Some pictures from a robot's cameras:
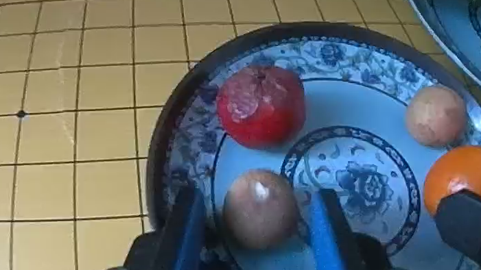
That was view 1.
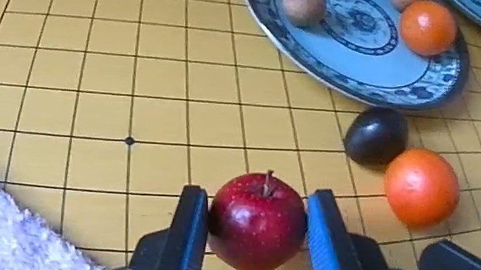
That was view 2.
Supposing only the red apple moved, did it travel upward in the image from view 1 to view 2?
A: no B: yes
A
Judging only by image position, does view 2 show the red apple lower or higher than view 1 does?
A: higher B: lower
B
